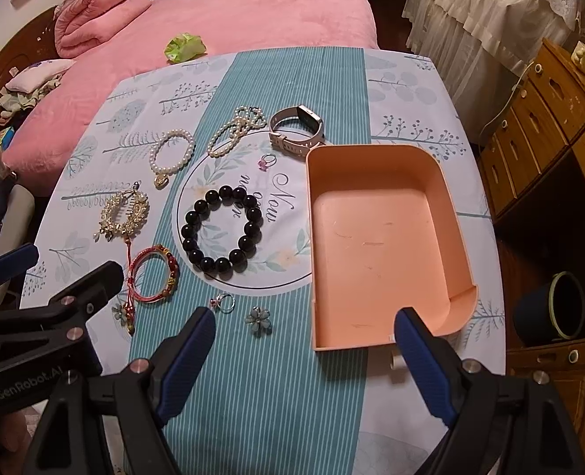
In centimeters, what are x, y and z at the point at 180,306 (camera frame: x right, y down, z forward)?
(-11.0, 6.7, 24.3)

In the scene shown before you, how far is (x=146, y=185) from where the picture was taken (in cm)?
31.0

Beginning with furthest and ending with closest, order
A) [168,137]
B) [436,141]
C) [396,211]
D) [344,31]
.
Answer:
[344,31] > [168,137] > [436,141] > [396,211]

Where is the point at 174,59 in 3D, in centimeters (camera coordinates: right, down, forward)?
(-36.1, -53.2, 62.9)

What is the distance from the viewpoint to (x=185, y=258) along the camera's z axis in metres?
0.26

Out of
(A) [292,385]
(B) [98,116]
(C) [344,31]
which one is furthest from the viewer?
(C) [344,31]

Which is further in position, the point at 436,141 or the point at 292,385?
the point at 436,141

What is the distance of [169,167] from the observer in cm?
30.8

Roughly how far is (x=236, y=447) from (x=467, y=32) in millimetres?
1415

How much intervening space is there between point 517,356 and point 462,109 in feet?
3.23

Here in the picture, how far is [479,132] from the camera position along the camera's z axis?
0.93m

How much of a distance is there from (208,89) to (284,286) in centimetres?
34.3

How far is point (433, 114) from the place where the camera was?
1.030 ft

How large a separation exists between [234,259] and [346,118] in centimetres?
22.4

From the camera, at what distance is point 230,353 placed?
22.2 cm

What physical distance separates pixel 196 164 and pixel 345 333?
255mm

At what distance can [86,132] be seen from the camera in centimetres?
39.3

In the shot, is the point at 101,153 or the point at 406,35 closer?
the point at 101,153

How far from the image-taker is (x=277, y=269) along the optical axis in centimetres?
24.9

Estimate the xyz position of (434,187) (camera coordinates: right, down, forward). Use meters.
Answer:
(0.140, -0.050, 0.238)

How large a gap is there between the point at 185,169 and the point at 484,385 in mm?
343

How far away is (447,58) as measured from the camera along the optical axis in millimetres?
960

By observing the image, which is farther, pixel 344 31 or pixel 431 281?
pixel 344 31
